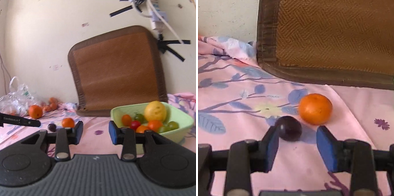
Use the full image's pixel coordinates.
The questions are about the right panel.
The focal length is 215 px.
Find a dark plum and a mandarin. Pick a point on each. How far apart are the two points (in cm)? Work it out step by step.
Dark plum: pixel (288, 128), depth ≈ 21.3 cm
Mandarin: pixel (315, 108), depth ≈ 24.8 cm
Difference across the image ≈ 3.3 cm
Depth difference = 24.8 - 21.3 = 3.5 cm
Total distance = sqrt(difference across the image^2 + depth difference^2) = sqrt(3.3^2 + 3.5^2) = 4.8 cm
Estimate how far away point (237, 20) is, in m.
0.388
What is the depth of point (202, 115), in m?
0.222
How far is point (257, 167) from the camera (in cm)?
10.2
